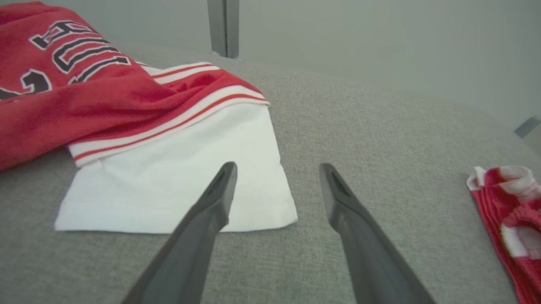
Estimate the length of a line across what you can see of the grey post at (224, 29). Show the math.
Physical size: about 7.7 cm
Edges: (209, 29), (239, 29)
Apparent size = 239 - 209 = 30 px
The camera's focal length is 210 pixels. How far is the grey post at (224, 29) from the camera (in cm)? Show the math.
Depth = focal length * physical size / apparent size = 210 * 7.7 / 30 = 53.9 cm
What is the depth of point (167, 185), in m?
0.138
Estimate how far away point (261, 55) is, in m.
0.562
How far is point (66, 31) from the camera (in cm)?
19.0
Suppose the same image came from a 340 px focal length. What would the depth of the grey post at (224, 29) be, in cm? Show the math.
Depth = focal length * physical size / apparent size = 340 * 7.7 / 30 = 87.3 cm
